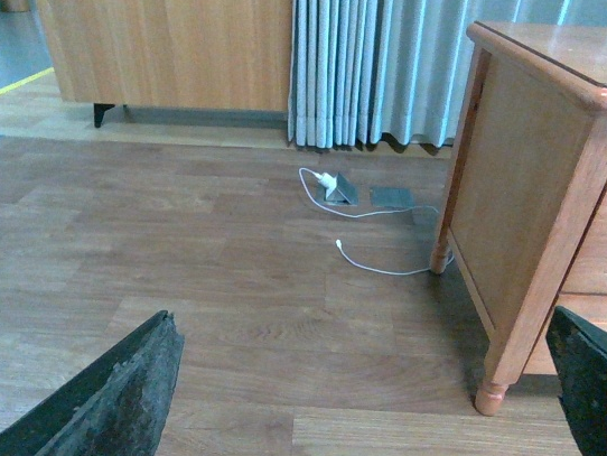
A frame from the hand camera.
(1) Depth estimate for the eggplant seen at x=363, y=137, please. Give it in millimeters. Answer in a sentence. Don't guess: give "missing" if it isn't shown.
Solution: missing
(2) what depth is point x=562, y=73 at
Give it in millimeters. Answer in a sentence.
Solution: It's roughly 452 millimeters from the lens.
(3) Along the viewing direction, how far away is point x=523, y=76 (millimeters)? Tell me briefly.
Solution: Close to 572 millimeters.
